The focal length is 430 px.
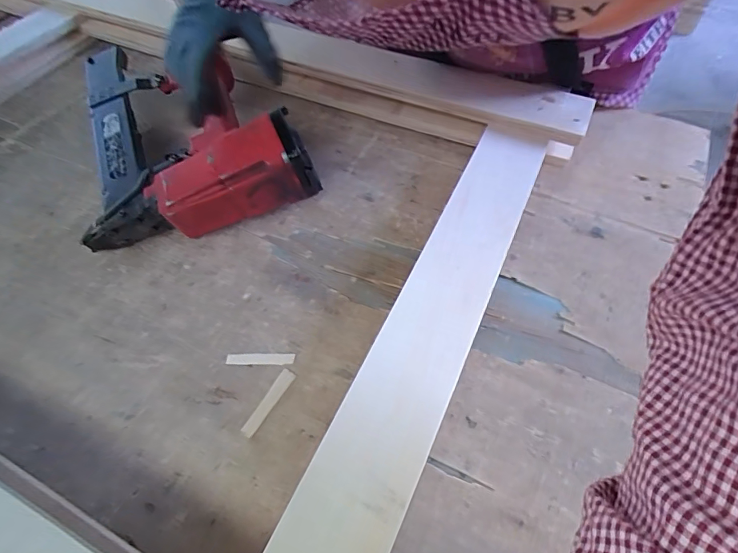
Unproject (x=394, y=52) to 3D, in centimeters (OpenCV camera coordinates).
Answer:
(3.1, -27.7, 53.6)

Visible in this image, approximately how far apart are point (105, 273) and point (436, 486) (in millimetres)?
374

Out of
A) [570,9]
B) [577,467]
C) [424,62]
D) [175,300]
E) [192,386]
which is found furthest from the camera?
[424,62]

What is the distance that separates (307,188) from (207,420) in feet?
0.780

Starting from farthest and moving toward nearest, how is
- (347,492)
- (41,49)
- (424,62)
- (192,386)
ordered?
(41,49) > (424,62) > (192,386) > (347,492)

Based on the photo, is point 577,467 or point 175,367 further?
point 175,367

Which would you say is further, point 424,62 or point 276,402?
point 424,62

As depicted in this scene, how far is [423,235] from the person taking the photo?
46.7 centimetres

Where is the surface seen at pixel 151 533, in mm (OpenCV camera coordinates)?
(-157, 185, 313)

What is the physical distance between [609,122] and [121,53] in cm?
65.8

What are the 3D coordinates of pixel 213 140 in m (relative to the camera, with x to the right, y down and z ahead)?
(-0.162, -0.142, 0.453)

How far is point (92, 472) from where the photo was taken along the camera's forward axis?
13.18 inches

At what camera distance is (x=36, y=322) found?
408 millimetres

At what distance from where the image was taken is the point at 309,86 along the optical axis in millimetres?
586

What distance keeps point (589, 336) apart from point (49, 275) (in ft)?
1.759

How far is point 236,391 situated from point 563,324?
30.3 cm

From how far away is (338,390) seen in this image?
37.2cm

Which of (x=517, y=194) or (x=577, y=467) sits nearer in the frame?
(x=577, y=467)

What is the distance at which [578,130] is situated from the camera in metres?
0.467

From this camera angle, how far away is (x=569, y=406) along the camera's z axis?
0.364m

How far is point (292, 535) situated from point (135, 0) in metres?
0.904

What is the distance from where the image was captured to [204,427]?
35.7 centimetres

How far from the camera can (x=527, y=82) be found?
515 millimetres
